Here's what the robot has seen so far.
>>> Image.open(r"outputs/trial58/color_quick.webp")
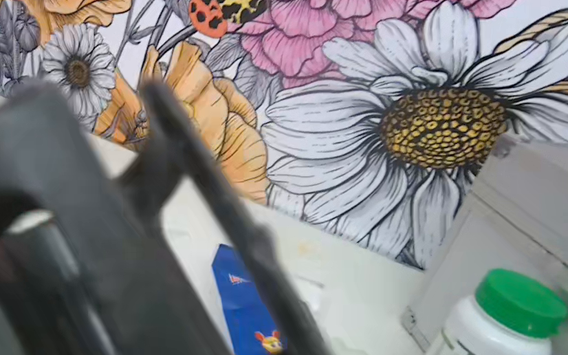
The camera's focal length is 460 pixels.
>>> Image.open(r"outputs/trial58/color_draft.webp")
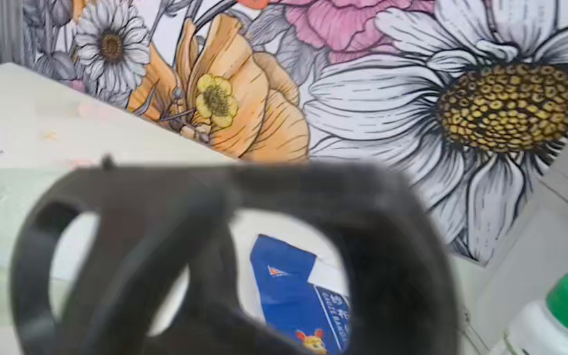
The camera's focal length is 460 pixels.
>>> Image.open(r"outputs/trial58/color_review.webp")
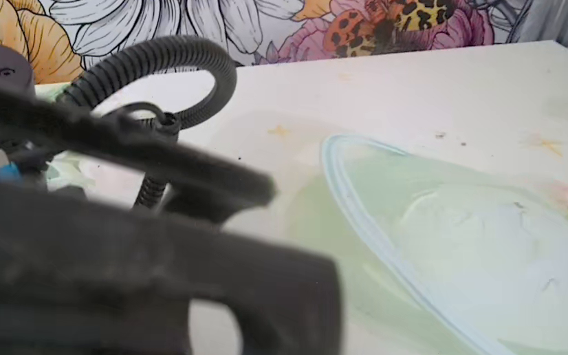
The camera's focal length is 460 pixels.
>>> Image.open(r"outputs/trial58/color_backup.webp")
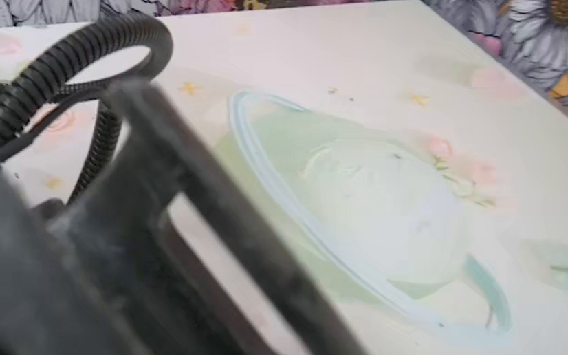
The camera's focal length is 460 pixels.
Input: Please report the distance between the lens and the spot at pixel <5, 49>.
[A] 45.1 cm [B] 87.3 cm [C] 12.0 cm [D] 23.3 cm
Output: A
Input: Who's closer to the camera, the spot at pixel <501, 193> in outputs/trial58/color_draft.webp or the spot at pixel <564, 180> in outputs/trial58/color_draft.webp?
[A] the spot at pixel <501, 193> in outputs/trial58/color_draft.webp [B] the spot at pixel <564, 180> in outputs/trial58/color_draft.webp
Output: B
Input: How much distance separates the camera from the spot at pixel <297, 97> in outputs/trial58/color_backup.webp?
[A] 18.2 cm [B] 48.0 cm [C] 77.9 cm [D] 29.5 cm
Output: B
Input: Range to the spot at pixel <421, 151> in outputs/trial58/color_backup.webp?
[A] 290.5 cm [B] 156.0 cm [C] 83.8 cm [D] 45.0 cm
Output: D
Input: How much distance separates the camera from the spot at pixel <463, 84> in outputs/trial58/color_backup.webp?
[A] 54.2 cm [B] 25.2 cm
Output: A
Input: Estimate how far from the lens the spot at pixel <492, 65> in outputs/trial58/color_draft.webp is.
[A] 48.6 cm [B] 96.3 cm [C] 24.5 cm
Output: A
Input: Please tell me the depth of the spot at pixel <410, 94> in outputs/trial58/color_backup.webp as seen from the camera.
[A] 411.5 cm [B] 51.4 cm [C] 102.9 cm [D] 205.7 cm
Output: B
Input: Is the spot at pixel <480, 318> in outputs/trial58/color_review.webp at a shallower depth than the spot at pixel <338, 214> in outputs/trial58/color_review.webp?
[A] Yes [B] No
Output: A
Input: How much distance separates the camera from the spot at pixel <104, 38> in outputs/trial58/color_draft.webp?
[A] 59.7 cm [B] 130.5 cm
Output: A
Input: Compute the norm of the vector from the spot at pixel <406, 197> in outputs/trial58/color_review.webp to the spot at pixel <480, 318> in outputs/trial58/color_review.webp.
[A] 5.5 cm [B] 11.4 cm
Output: B
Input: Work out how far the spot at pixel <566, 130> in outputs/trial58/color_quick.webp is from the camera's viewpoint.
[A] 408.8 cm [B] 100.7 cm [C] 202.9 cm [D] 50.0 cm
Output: D
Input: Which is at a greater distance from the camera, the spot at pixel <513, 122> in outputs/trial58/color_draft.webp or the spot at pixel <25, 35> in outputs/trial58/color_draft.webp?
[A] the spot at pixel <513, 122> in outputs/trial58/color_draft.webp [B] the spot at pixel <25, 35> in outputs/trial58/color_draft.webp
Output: B
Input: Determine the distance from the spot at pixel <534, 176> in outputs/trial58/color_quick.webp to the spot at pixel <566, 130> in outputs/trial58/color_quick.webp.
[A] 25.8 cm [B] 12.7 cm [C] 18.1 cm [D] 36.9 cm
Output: C
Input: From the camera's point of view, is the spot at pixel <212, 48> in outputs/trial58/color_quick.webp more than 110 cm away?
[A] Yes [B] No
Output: B
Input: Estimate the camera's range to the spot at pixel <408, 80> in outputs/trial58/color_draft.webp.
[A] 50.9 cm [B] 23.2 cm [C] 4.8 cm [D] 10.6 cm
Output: A
